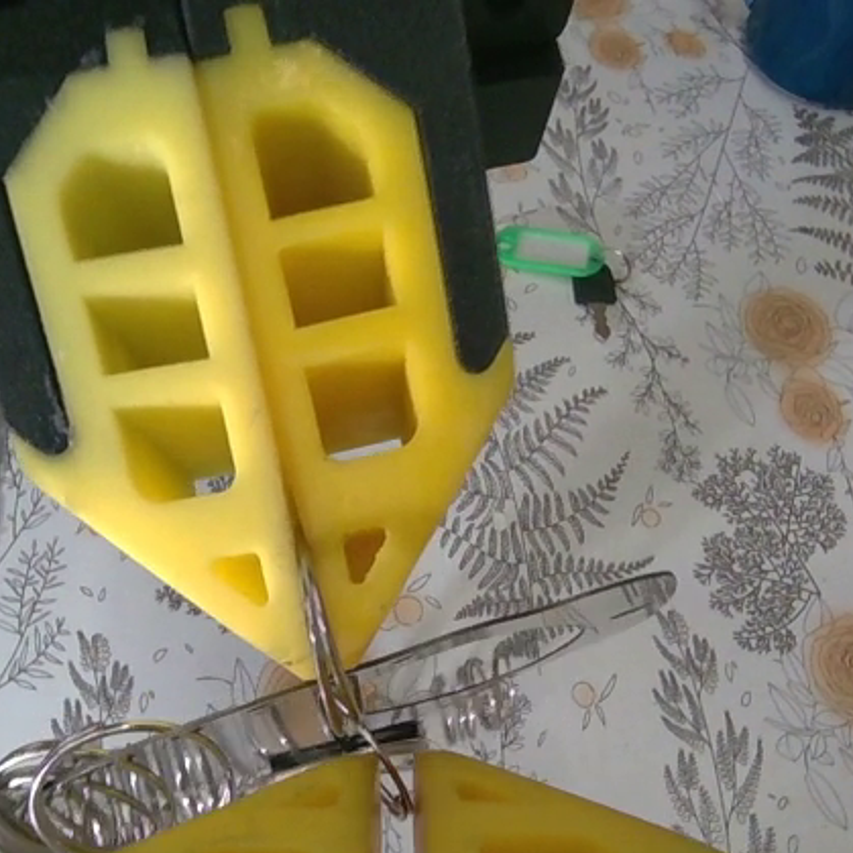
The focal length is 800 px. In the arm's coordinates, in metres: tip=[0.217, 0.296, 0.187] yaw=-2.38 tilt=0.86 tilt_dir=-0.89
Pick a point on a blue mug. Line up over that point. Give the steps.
Blue mug: at (837, 51)
Going straight down, the gripper lands at: (340, 825)
Gap right in the picture ~ 0.226 m
Gap up in the picture ~ 0.329 m
Picture right, in the arm's axes = (cos(yaw), sin(yaw)) = (cos(-2.38), sin(-2.38)) = (-0.724, -0.690)
Picture up, in the arm's axes = (-sin(yaw), cos(yaw)) = (0.690, -0.724)
Move = gap right * picture right + gap up * picture up = 0.226 * (-0.724, -0.690) + 0.329 * (0.690, -0.724) = (0.063, -0.394) m
Target = tip + move = (0.217, 0.296) + (0.063, -0.394) = (0.280, -0.098) m
Length of the move = sqrt(0.063**2 + (-0.394)**2) = 0.399 m
Lined up already (within 0.02 m)? 0.399 >= 0.02, so no
